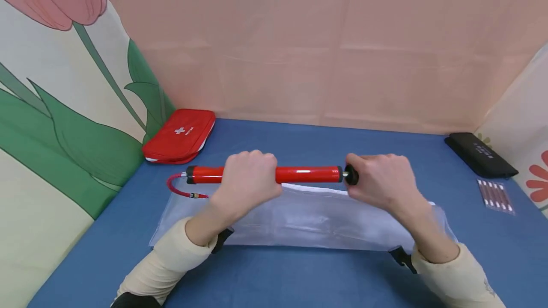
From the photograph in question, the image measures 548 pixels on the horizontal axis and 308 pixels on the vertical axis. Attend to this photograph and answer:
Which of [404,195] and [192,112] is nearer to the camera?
[404,195]

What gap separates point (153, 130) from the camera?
61.3 centimetres

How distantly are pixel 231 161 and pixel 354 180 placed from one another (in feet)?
0.625

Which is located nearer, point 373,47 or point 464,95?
point 373,47

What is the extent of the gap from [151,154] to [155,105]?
0.593 feet

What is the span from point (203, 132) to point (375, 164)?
1.621 feet

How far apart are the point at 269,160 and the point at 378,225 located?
11.08 inches

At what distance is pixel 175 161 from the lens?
55.8 centimetres

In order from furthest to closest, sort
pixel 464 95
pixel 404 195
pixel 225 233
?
pixel 464 95, pixel 225 233, pixel 404 195

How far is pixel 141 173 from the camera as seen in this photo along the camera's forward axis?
21.57 inches

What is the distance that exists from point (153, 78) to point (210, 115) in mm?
192

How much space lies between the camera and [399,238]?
1.253 feet

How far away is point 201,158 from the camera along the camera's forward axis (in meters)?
0.584

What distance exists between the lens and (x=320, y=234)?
387 mm

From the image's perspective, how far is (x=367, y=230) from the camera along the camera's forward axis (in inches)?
15.55

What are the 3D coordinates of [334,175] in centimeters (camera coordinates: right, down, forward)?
(8.9, 3.7, 31.7)

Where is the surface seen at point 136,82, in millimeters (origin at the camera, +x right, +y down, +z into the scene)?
(-379, -213, 544)

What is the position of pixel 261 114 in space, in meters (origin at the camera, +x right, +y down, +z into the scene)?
(-0.054, -0.149, 0.692)

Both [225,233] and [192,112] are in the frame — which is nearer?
[225,233]

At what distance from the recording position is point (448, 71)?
52.8 cm

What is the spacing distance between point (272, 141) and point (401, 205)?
423 mm

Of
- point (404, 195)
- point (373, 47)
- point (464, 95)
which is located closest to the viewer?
point (404, 195)

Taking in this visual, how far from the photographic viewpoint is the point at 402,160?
301 millimetres
